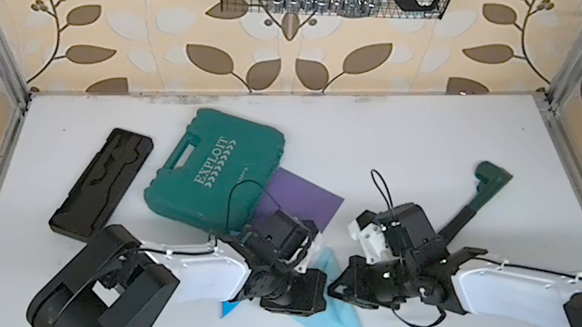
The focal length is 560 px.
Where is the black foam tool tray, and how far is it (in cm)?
(92, 203), 103.7 cm
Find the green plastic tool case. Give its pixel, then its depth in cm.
(218, 176), 103.0 cm
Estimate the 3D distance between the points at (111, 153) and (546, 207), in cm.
83.2
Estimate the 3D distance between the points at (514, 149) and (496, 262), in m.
0.579
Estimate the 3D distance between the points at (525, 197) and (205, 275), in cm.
72.4
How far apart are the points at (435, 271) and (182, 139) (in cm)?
58.5
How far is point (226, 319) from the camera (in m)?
0.912
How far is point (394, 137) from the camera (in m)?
1.193
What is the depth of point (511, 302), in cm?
59.1
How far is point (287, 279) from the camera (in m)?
0.809
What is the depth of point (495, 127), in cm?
118.5
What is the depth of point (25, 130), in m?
1.194
